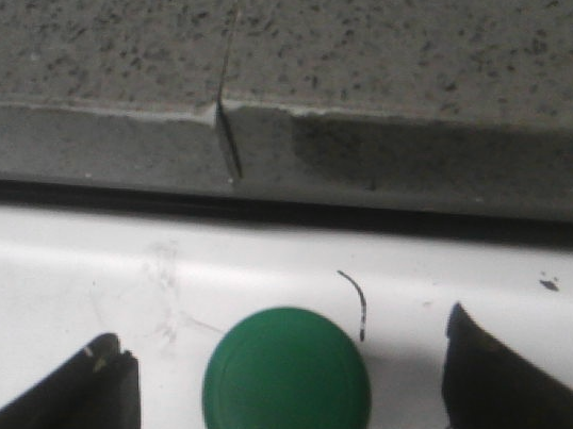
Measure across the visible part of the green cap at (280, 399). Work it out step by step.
True span ≈ 3.8 cm
Edges: (202, 399), (371, 399)
Span in the image = 371 - 202 = 169 px
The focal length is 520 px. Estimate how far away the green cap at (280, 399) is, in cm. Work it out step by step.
Distance from the camera = focal length · true span / span in the image = 520 · 3.8 / 169 = 11.7 cm
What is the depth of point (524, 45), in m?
0.13
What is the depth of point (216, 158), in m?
0.14
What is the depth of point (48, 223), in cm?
22.1
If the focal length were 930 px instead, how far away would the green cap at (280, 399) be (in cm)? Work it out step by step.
Distance from the camera = focal length · true span / span in the image = 930 · 3.8 / 169 = 20.9 cm
